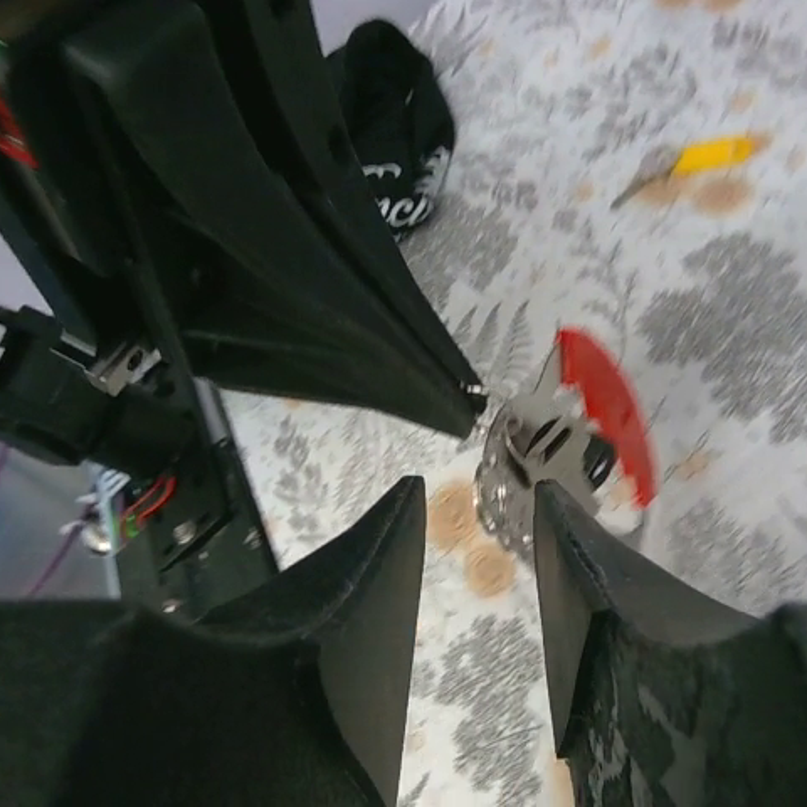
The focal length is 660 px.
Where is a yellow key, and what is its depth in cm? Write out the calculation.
Position in the image: (723, 152)
Opposite edges: (676, 162), (755, 146)
Size in pixels = sqrt((755 - 676)^2 + (162 - 146)^2) = 81 px
Physical size ≈ 4.5 cm
Distance = focal length * physical size / size in pixels = 660 * 4.5 / 81 = 36.7 cm
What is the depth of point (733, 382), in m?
0.324
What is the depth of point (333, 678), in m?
0.061
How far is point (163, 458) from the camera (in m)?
0.483
